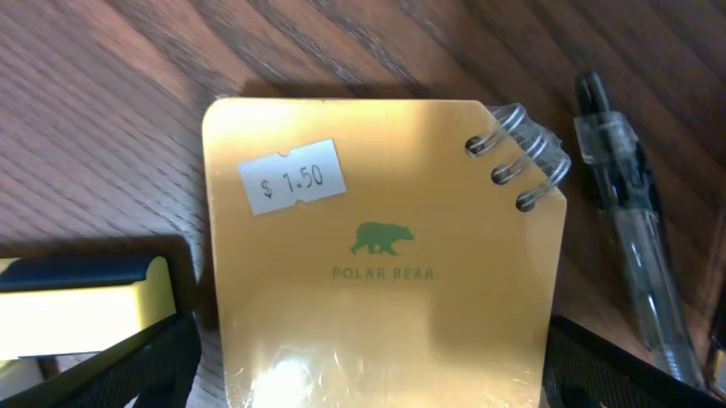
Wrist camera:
- How far are the fingers' ends from the pen at (610,149)?
- The pen at (610,149) lies roughly 75 millimetres from the fingertips.
- Shift the hand to face the yellow spiral-bound notebook: how much over and up or down?
- Lining the jaws up with the yellow spiral-bound notebook requires a translation of 6 millimetres to the right and 23 millimetres up.
- Tell me the distance from the viewpoint to the yellow spiral-bound notebook.
- The image puts the yellow spiral-bound notebook at a depth of 84 millimetres.
